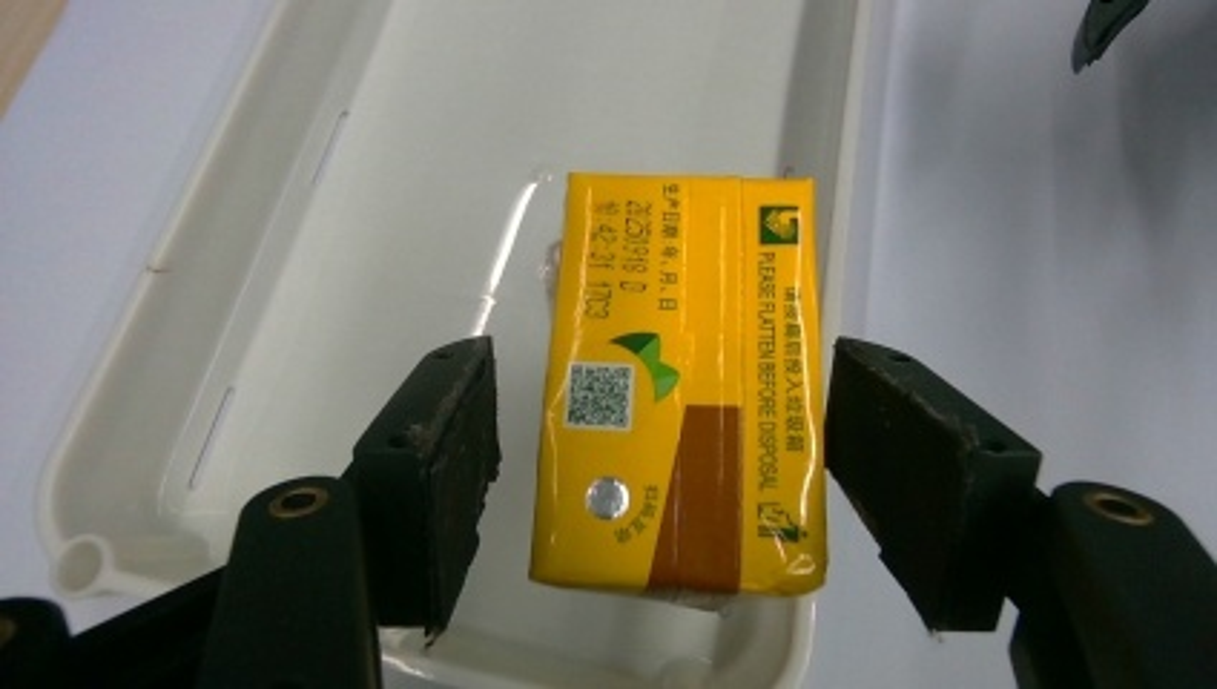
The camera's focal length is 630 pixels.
- distance camera the carton
[inches] Spell it out.
- four inches
- Confirm or deny: the carton is wider than 2.8 inches. Reply YES or NO.
- NO
